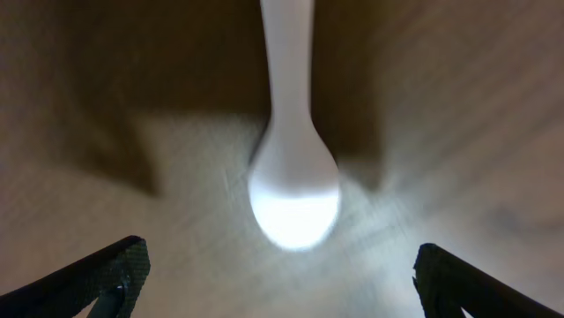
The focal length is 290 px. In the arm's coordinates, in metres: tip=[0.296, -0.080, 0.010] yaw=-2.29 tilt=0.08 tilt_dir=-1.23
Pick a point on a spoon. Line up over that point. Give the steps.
Spoon: pixel (294, 172)
Spot straight below the gripper: (277, 232)
Error right in the image ≈ 0.006 m
Error up in the image ≈ 0.025 m
Image right, in the arm's axes = (cos(yaw), sin(yaw)) = (cos(-2.29), sin(-2.29)) = (-0.659, -0.752)
Image up, in the arm's axes = (-sin(yaw), cos(yaw)) = (0.752, -0.659)
Move = error right × image right + error up × image up = 0.006 × (-0.659, -0.752) + 0.025 × (0.752, -0.659) = (0.015, -0.021) m
Target = tip + move = (0.296, -0.080) + (0.015, -0.021) = (0.311, -0.101) m
Distance to move = √(0.015² + (-0.021)²) = 0.026 m
Already lined up (within 0.02 m)? 0.026 ≥ 0.02, so no
